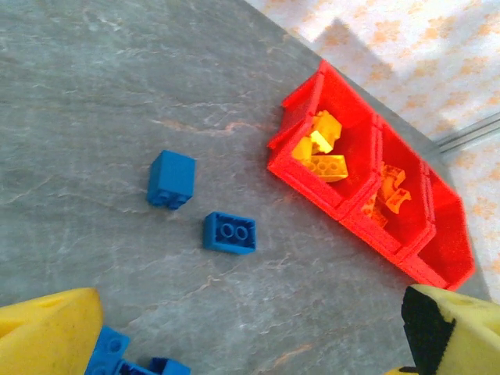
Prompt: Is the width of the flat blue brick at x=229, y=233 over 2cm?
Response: yes

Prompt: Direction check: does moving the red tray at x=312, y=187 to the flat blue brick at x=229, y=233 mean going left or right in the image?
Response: left

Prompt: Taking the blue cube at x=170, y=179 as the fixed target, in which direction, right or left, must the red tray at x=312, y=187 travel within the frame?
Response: left

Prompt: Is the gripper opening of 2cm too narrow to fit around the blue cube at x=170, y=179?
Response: yes

